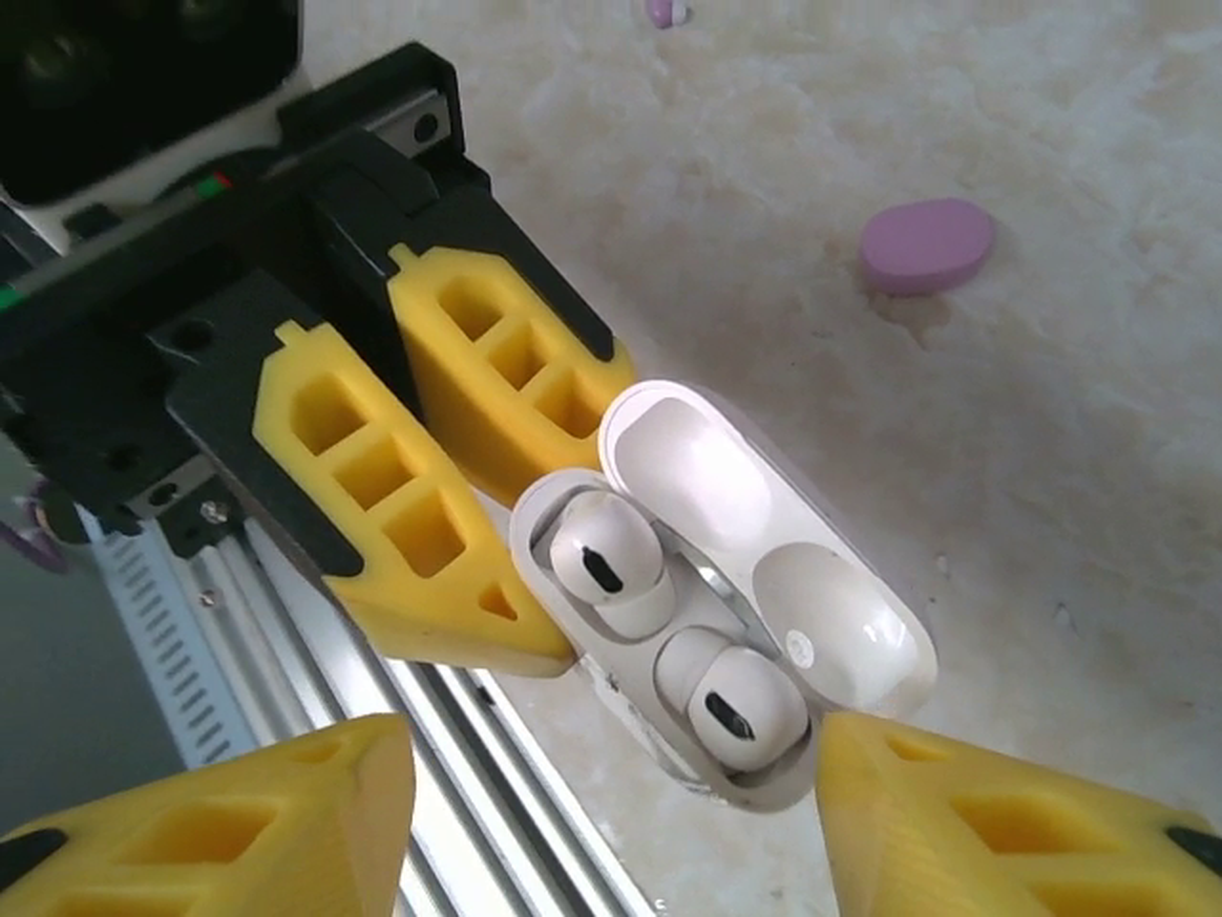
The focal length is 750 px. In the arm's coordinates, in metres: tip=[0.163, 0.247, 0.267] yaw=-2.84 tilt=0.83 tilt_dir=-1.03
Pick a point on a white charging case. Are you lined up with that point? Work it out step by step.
White charging case: pixel (766, 574)
Spot straight below the gripper: (639, 749)
Error right in the image ≈ 0.019 m
Error up in the image ≈ 0.023 m
Image right, in the arm's axes = (cos(yaw), sin(yaw)) = (cos(-2.84), sin(-2.84)) = (-0.955, -0.297)
Image up, in the arm's axes = (-sin(yaw), cos(yaw)) = (0.297, -0.955)
Move = error right · image right + error up · image up = 0.019 · (-0.955, -0.297) + 0.023 · (0.297, -0.955) = (-0.011, -0.028) m
Target = tip + move = (0.163, 0.247) + (-0.011, -0.028) = (0.152, 0.219) m
Distance to move = √((-0.011)² + (-0.028)²) = 0.030 m
Lined up (within 0.02 m)? 0.030 ≥ 0.02, so no
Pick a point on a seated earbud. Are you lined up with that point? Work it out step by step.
Seated earbud: pixel (608, 562)
Spot straight below the gripper: (639, 749)
Error right in the image ≈ -0.002 m
Error up in the image ≈ 0.025 m
Image right, in the arm's axes = (cos(yaw), sin(yaw)) = (cos(-2.84), sin(-2.84)) = (-0.955, -0.297)
Image up, in the arm's axes = (-sin(yaw), cos(yaw)) = (0.297, -0.955)
Move = error right · image right + error up · image up = -0.002 · (-0.955, -0.297) + 0.025 · (0.297, -0.955) = (0.009, -0.023) m
Target = tip + move = (0.163, 0.247) + (0.009, -0.023) = (0.172, 0.224) m
Distance to move = √(0.009² + (-0.023)²) = 0.025 m
Lined up (within 0.02 m)? 0.025 ≥ 0.02, so no
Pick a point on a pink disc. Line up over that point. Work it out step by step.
Pink disc: pixel (927, 247)
Spot straight below the gripper: (639, 749)
Error right in the image ≈ 0.097 m
Error up in the image ≈ 0.221 m
Image right, in the arm's axes = (cos(yaw), sin(yaw)) = (cos(-2.84), sin(-2.84)) = (-0.955, -0.297)
Image up, in the arm's axes = (-sin(yaw), cos(yaw)) = (0.297, -0.955)
Move = error right · image right + error up · image up = 0.097 · (-0.955, -0.297) + 0.221 · (0.297, -0.955) = (-0.027, -0.240) m
Target = tip + move = (0.163, 0.247) + (-0.027, -0.240) = (0.136, 0.007) m
Distance to move = √((-0.027)² + (-0.240)²) = 0.242 m
Lined up before moving (within 0.02 m)? 0.242 ≥ 0.02, so no
